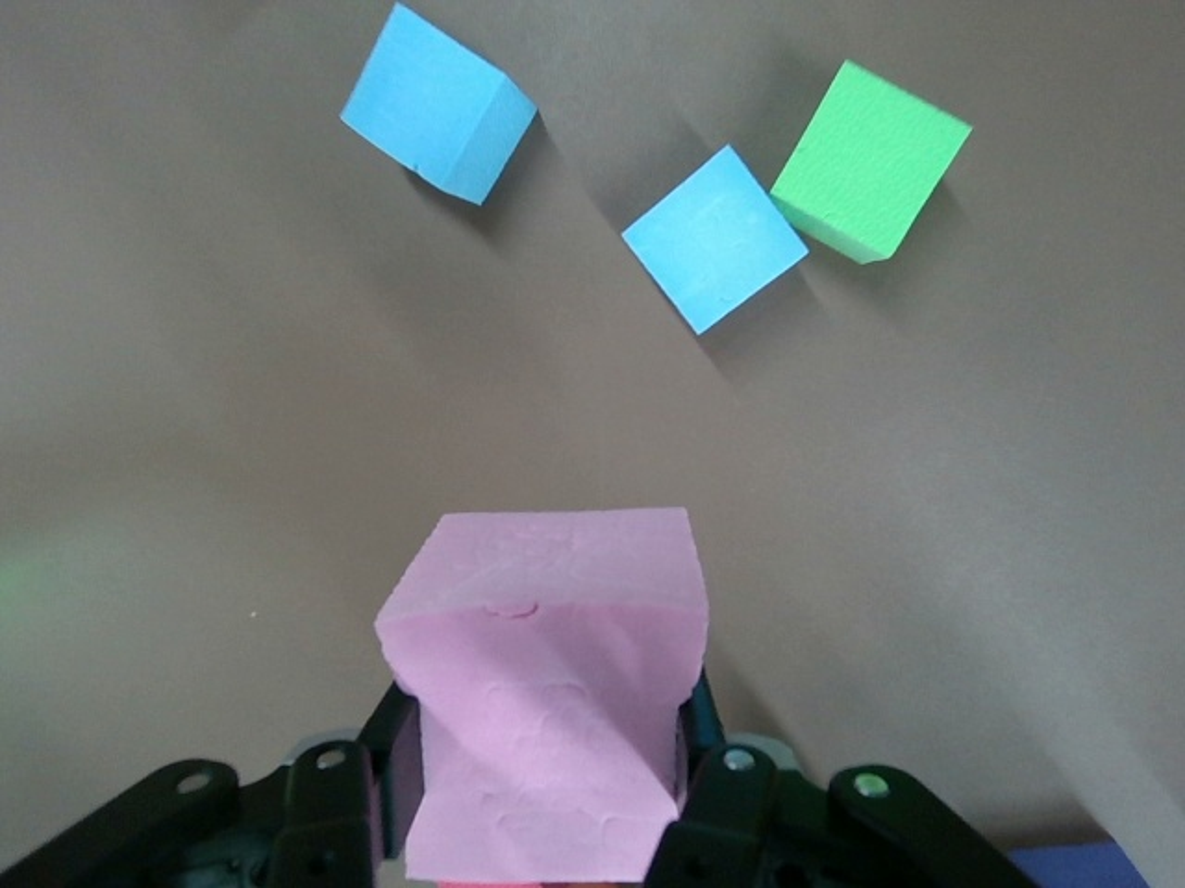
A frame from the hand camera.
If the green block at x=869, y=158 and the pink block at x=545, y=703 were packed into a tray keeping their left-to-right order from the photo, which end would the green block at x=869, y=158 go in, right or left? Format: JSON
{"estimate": "right"}
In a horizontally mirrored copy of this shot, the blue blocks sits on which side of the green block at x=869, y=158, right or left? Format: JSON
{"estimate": "right"}
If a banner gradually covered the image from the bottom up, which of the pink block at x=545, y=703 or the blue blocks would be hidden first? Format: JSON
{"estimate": "the pink block"}
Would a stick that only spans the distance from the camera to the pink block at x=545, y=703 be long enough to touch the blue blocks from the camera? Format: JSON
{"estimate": "no"}
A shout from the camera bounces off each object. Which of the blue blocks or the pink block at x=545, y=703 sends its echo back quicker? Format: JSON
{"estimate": "the pink block"}
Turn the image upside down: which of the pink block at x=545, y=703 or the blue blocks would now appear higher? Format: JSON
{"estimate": "the pink block"}
